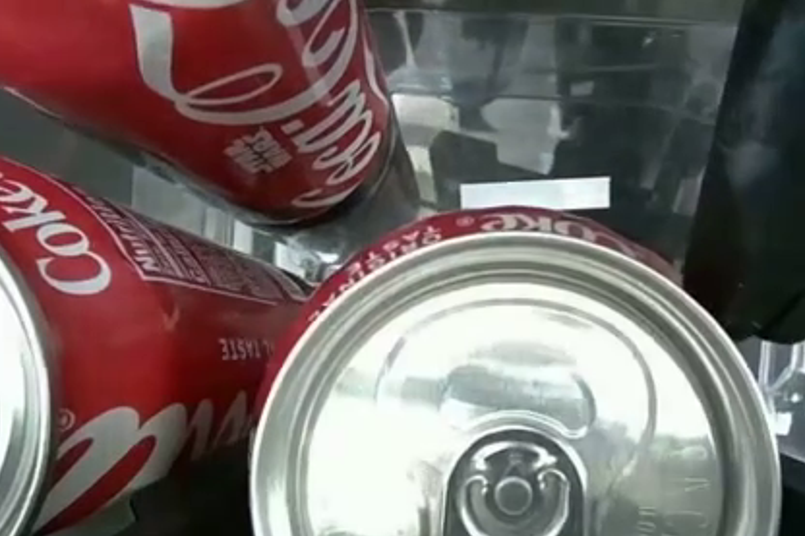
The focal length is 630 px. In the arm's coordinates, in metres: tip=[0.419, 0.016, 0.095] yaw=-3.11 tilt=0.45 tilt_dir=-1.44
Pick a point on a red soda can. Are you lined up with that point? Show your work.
Red soda can: pixel (515, 502)
Where the gripper would land: (501, 460)
Gap right in the picture ≈ 0.000 m
Gap up in the picture ≈ -0.002 m
Picture right, in the arm's axes = (cos(yaw), sin(yaw)) = (cos(-3.11), sin(-3.11)) = (-1.000, -0.032)
Picture up, in the arm's axes = (-sin(yaw), cos(yaw)) = (0.032, -1.000)
Move = gap right × picture right + gap up × picture up = 0.000 × (-1.000, -0.032) + (-0.002) × (0.032, -1.000) = (0.000, 0.002) m
Goal = tip + move = (0.419, 0.016) + (0.000, 0.002) = (0.419, 0.018) m
Distance to move = √(0.000² + 0.002²) = 0.002 m
Lined up (within 0.02 m)? 0.002 < 0.02, so yes
